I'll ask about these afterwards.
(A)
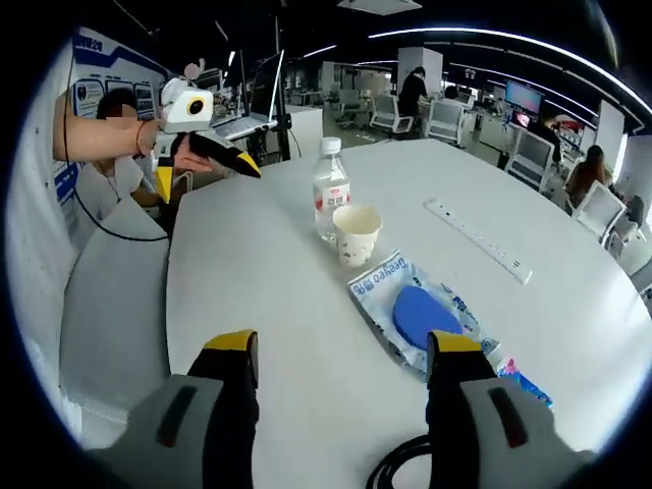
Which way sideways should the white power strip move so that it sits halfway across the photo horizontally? left
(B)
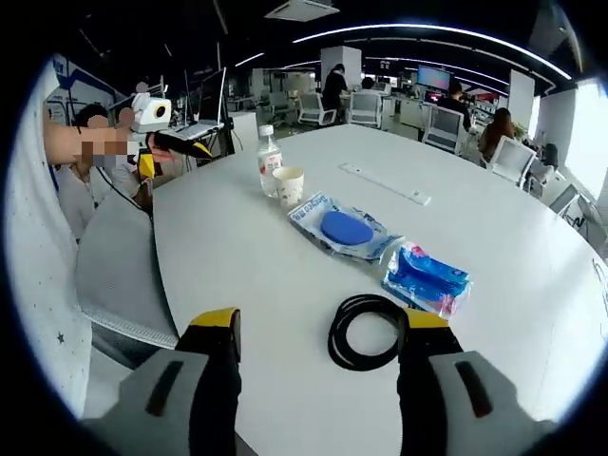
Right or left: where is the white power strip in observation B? right
